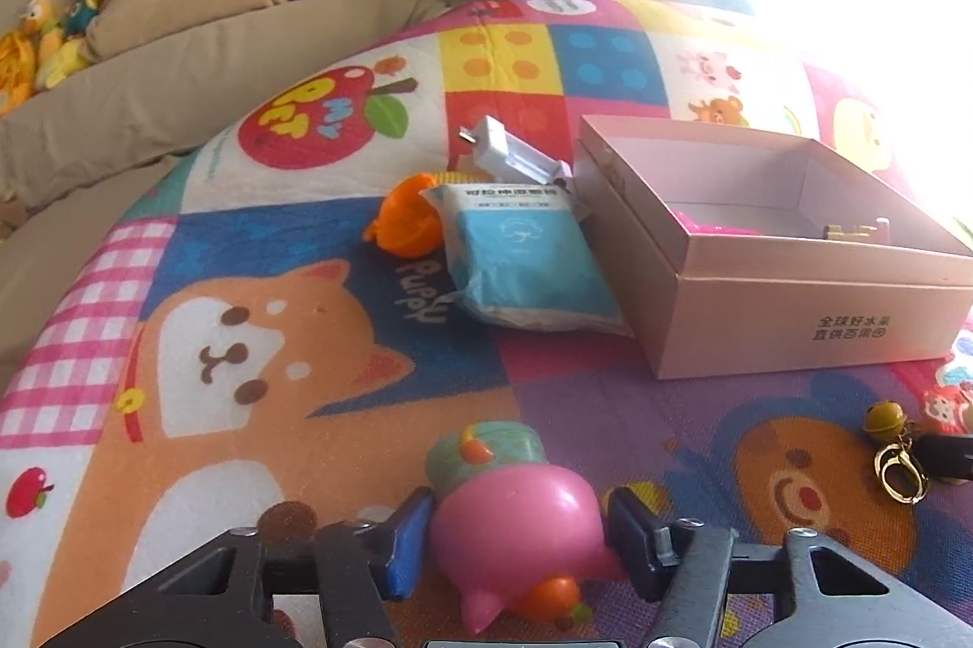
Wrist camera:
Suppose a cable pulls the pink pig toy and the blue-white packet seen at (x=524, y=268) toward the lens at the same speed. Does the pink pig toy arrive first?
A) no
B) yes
B
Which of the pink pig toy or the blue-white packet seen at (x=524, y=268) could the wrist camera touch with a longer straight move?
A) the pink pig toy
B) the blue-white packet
B
